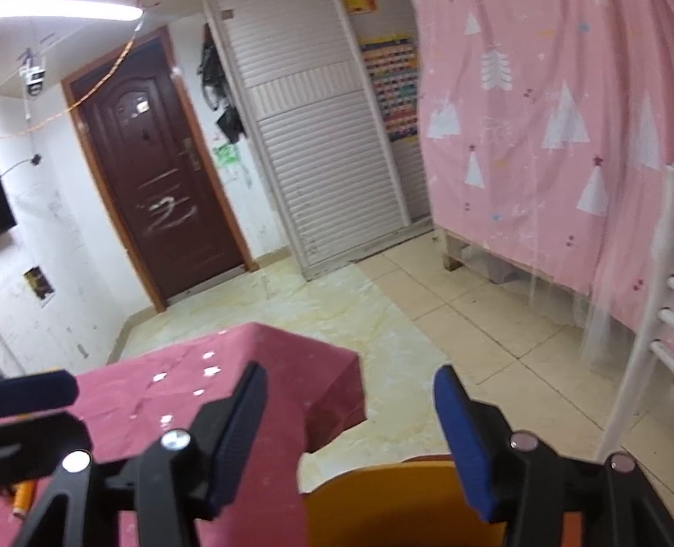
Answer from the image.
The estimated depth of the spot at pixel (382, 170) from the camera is 2.13 m.
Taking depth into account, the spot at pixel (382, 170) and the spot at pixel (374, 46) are 0.82 m apart.
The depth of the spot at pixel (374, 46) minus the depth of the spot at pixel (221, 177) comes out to -0.57 m.
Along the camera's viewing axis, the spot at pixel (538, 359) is 1.09 m out.
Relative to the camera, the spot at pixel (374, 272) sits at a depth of 2.07 m.
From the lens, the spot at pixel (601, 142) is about 0.74 m away.
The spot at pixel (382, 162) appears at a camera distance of 2.12 m.
